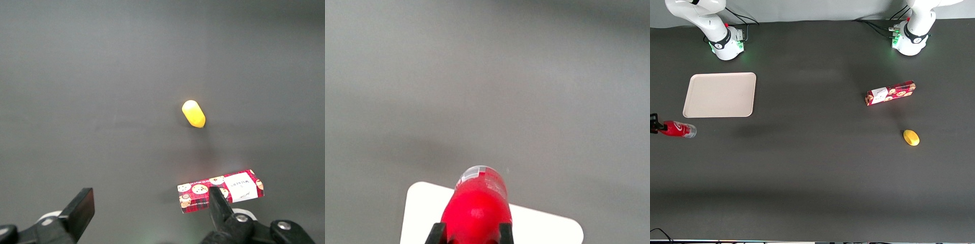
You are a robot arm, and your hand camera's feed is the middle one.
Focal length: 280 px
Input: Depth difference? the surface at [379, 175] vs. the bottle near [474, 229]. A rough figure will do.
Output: 0.30 meters.
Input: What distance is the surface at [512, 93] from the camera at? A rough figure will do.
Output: 0.39 meters.
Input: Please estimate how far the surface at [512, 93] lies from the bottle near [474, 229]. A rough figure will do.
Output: 0.27 meters.
